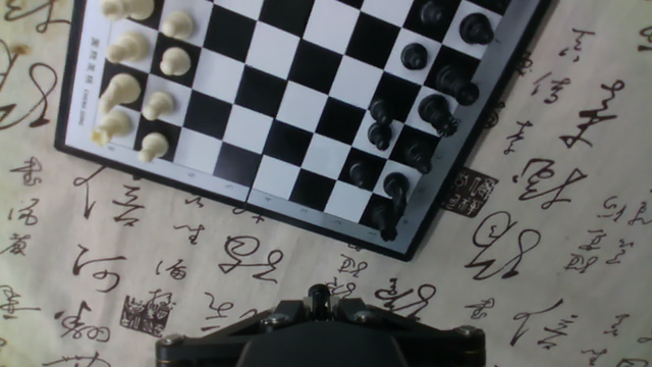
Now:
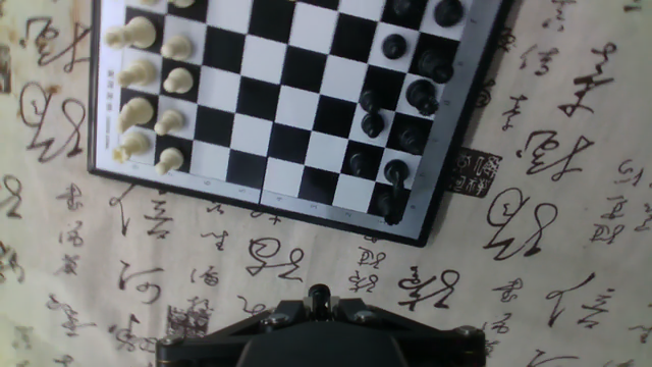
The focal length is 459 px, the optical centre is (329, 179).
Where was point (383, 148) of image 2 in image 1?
[385, 159]
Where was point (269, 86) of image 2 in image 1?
[275, 80]
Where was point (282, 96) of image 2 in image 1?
[288, 92]
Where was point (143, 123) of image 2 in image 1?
[128, 103]
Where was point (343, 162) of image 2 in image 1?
[342, 169]
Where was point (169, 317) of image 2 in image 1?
[126, 307]
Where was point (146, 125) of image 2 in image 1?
[131, 106]
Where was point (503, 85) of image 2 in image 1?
[512, 108]
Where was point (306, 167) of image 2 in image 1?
[302, 170]
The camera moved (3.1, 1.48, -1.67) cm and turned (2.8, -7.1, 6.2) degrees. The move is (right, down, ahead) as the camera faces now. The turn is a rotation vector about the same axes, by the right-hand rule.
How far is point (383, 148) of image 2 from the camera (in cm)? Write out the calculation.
Match in image 1: (385, 159)
Lens distortion: small
Corrected for the turn = (385, 159) rotated by (-2.8, 7.1, -6.2) degrees = (442, 172)
Parallax in x = 442 - 383 = 59 px
Pixels from centre = 442 - 329 = 113 px
Depth = (focal length × move right - pixels from centre × move ahead) / parallax = (459 × 3.1 - 113 × (-1.67)) / 59 = (1422.9 - (-188.71)) / 59 = 1611.61 / 59 = 27.3 cm
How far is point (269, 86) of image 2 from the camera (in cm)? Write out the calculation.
Match in image 1: (275, 80)
Lens distortion: small
Corrected for the turn = (275, 80) rotated by (-2.8, 7.1, -6.2) degrees = (323, 107)
Parallax in x = 323 - 269 = 54 px
Pixels from centre = 323 - 329 = -6 px
Depth = (focal length × move right - pixels from centre × move ahead) / parallax = (459 × 3.1 - (-6) × (-1.67)) / 54 = (1422.9 - 10.02) / 54 = 1412.88 / 54 = 26.2 cm
